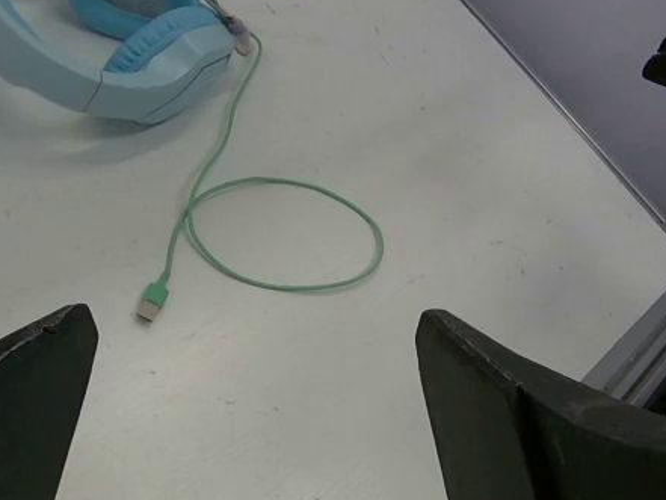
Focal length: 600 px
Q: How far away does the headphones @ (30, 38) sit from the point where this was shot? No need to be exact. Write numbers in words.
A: fourteen inches
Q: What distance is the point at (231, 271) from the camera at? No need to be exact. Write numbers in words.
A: seventeen inches
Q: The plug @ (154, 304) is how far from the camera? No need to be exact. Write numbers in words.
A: sixteen inches
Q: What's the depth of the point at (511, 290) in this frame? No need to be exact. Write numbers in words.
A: twenty-two inches
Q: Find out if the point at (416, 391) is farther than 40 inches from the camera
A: no
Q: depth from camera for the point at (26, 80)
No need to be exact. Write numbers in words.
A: fourteen inches
